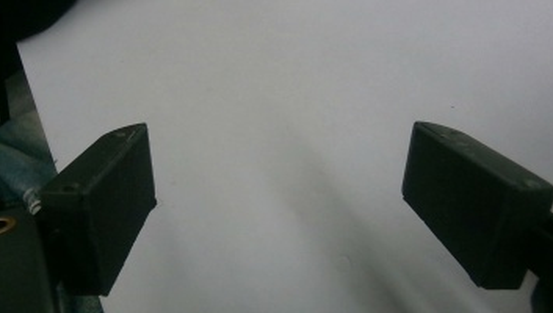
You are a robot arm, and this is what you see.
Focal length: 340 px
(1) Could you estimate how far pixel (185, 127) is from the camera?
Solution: ~7.6 inches.
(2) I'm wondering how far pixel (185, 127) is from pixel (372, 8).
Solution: ~5.2 inches.
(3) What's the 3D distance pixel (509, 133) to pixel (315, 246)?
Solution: ~3.8 inches.
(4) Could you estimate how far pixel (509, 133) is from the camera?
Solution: ~6.0 inches.
